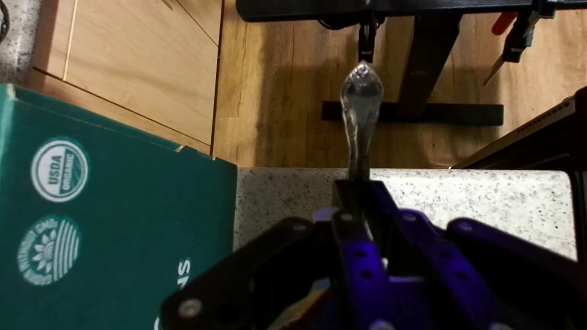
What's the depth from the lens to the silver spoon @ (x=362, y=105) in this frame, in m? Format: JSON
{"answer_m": 0.168}
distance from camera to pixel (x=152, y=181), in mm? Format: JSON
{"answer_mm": 262}
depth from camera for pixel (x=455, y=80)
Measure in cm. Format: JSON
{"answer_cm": 121.4}
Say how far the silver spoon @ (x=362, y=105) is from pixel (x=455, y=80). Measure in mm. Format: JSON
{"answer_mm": 1210}
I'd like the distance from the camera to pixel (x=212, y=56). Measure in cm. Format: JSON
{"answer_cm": 127.8}
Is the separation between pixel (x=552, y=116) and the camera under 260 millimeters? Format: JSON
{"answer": false}
